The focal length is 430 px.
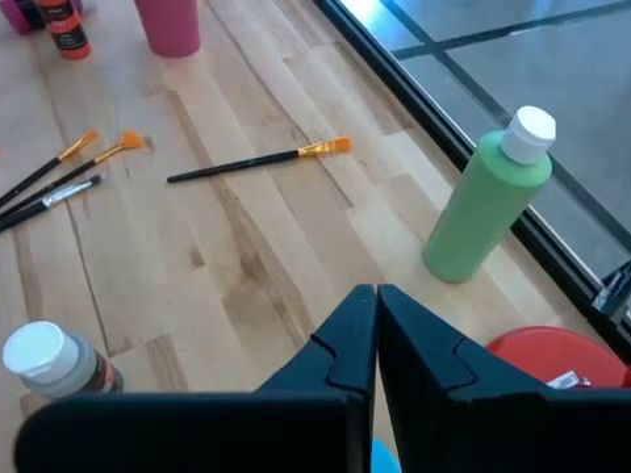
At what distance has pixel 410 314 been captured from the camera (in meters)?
0.09

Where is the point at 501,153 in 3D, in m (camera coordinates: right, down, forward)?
(0.118, -0.053, 0.263)

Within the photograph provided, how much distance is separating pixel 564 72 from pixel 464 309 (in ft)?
7.07

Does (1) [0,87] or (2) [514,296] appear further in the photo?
(1) [0,87]

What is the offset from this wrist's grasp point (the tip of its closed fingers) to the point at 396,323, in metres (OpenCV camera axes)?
(-0.002, 0.000, -0.023)

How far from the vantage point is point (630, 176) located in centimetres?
163.7

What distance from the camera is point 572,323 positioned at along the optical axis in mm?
352

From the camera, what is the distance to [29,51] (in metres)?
0.49

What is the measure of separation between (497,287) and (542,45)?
2263 mm

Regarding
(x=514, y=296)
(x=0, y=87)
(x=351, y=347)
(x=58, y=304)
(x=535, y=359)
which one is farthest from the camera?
(x=0, y=87)

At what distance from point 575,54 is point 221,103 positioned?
2.30m

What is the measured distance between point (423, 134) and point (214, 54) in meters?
0.27

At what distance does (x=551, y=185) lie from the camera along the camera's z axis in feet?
5.18

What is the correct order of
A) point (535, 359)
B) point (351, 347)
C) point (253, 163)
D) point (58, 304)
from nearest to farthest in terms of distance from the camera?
point (351, 347) → point (535, 359) → point (58, 304) → point (253, 163)

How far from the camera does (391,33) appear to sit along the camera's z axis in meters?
2.06

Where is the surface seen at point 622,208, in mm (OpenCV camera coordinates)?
(1166, -107, 1541)

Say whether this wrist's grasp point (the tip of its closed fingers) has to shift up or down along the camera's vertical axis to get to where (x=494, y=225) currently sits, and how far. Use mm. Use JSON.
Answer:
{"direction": "up", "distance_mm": 26}

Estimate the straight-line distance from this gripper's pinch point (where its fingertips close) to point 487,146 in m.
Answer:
0.20

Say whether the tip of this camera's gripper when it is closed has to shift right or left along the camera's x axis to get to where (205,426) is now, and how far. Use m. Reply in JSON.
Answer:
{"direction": "left", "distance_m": 0.027}

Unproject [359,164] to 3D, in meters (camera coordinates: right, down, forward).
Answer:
(0.045, -0.073, 0.436)

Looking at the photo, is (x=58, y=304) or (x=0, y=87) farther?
(x=0, y=87)

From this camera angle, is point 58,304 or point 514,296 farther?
point 514,296

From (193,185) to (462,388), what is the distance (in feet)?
1.25

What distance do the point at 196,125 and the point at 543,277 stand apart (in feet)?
1.22

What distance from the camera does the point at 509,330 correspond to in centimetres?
34.7

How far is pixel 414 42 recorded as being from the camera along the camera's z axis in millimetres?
2029

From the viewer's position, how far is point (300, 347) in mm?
330
